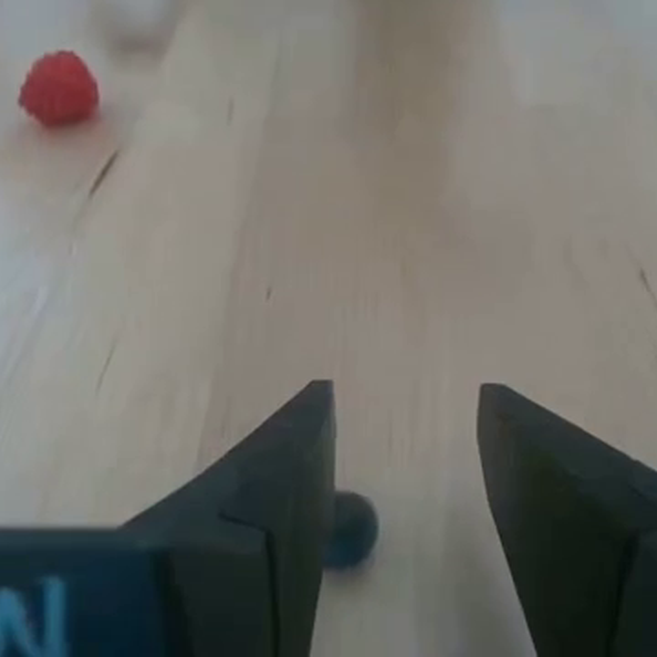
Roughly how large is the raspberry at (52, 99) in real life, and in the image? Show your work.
Real size ~ 2.7 cm
Edges: (33, 119), (86, 66)
Size in pixels = sqrt((86 - 33)**2 + (119 - 66)**2) = 75 px
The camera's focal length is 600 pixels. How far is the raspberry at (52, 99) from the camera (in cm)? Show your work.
Depth = focal length * real size / size in pixels = 600 * 2.7 / 75 = 21.6 cm
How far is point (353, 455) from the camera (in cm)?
13.0
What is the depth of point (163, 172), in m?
0.198
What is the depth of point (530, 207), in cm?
18.3
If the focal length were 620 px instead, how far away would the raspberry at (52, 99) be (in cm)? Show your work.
Depth = focal length * real size / size in pixels = 620 * 2.7 / 75 = 22.3 cm
